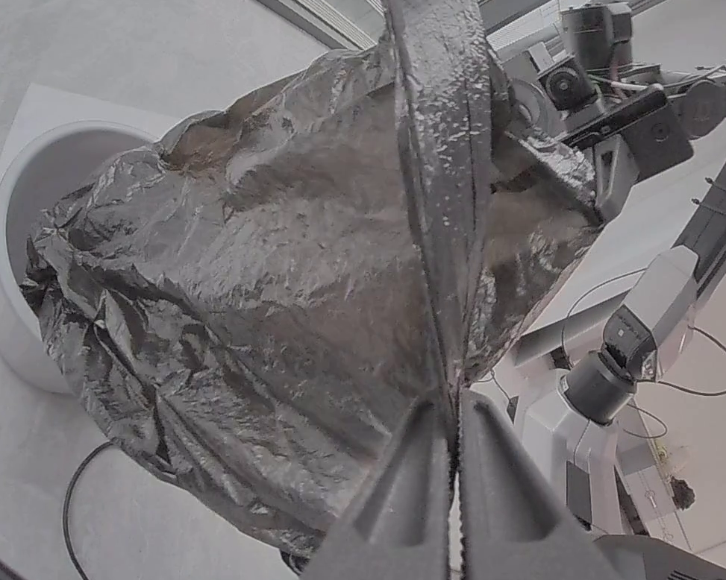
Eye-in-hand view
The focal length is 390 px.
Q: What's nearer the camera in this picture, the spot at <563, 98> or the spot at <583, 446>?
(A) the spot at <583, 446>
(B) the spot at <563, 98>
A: (B) the spot at <563, 98>
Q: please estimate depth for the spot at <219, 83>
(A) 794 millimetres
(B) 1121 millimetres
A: (A) 794 millimetres
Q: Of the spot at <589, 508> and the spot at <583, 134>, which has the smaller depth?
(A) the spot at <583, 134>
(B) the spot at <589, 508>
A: (A) the spot at <583, 134>
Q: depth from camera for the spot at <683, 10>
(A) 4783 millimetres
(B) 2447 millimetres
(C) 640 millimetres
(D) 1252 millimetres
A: (D) 1252 millimetres
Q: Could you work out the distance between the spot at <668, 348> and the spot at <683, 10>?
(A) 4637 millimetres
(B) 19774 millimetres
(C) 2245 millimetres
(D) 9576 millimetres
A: (C) 2245 millimetres
